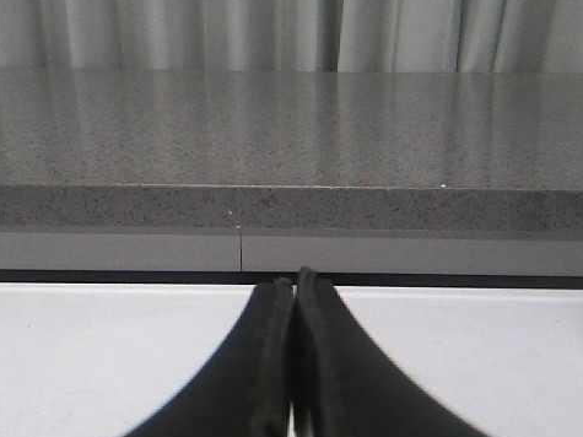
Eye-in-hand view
Operator: which is deeper point column 258, row 16 or point column 566, row 316
Robot: Point column 258, row 16.
Operator: which is deeper point column 106, row 336 or point column 205, row 53
Robot: Point column 205, row 53.
Operator: which is deeper point column 274, row 189 or point column 474, row 19
Robot: Point column 474, row 19.
Operator: Along the viewing direction, how far away is point column 87, row 302 in centimeters?
Robot: It's about 52.1 centimeters away.
